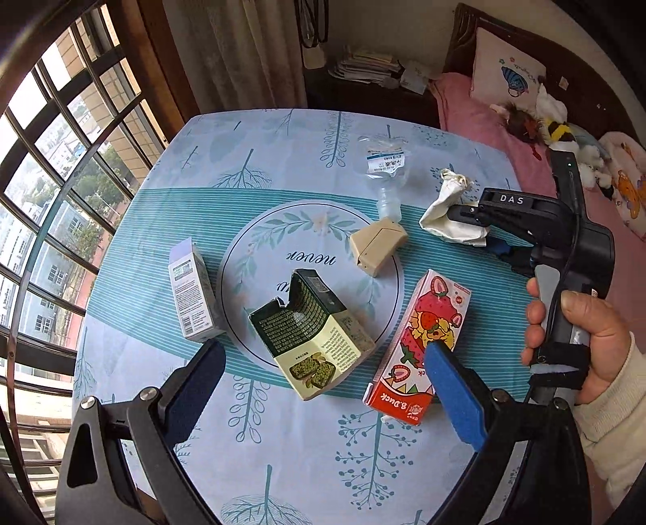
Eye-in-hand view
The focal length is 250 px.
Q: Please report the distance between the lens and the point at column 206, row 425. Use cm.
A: 20.3 cm.
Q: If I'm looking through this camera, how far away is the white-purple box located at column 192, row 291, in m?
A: 0.221 m.
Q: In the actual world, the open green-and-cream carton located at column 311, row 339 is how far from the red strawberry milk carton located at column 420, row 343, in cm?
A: 9.6 cm.
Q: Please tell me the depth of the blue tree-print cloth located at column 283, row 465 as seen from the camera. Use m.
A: 0.188 m.
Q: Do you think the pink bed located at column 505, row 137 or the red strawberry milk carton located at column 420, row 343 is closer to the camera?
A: The red strawberry milk carton.
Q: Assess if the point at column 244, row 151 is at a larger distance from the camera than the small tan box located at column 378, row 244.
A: Yes.
